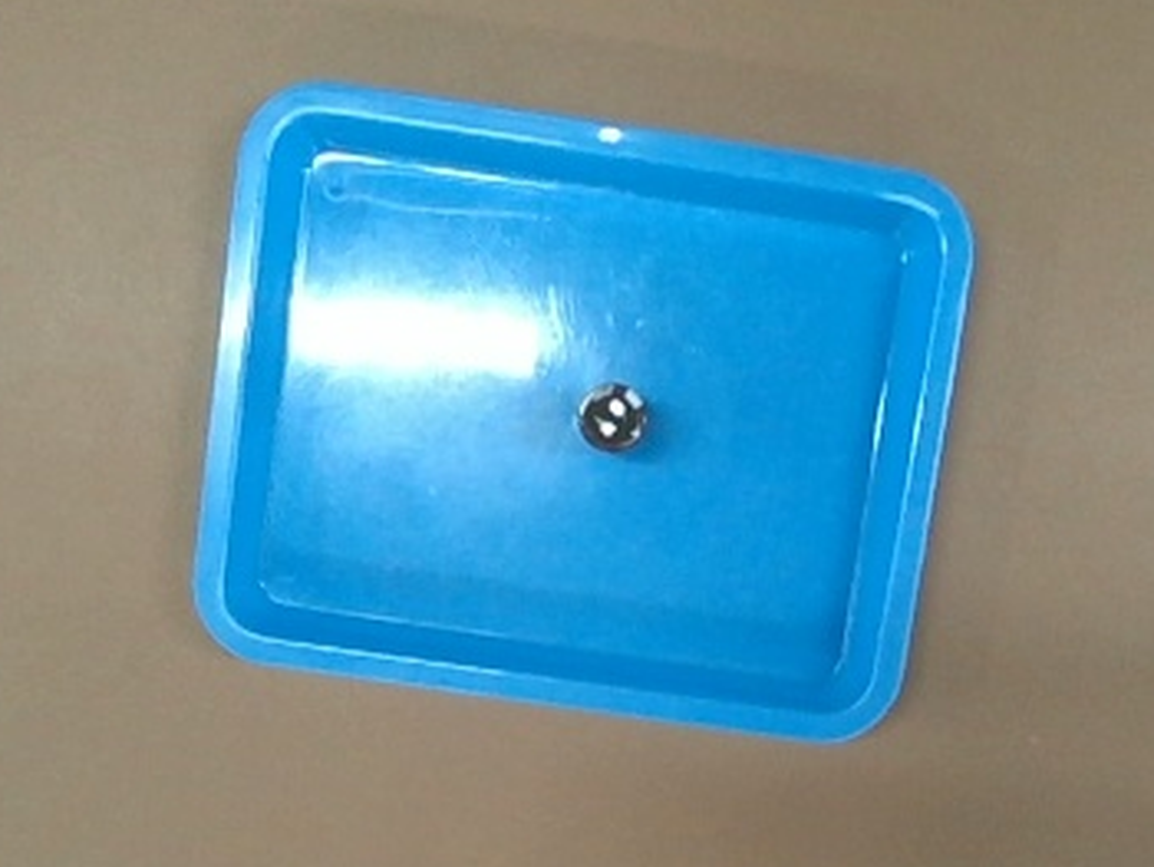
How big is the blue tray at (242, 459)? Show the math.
Actual span ≈ 33.7 cm
Opposite edges: (219, 363), (940, 466)
Span in the image = sqrt((940 - 219)^2 + (466 - 363)^2) = 728 px
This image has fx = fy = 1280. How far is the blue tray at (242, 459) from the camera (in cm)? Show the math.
Distance = focal length * actual span / span in the image = 1280 * 33.7 / 728 = 59.3 cm
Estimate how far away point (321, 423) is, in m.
0.611
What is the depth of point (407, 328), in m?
0.606
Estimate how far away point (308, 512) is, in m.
0.616
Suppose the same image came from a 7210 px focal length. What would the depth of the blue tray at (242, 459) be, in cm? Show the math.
Distance = focal length * actual span / span in the image = 7210 * 33.7 / 728 = 333.8 cm
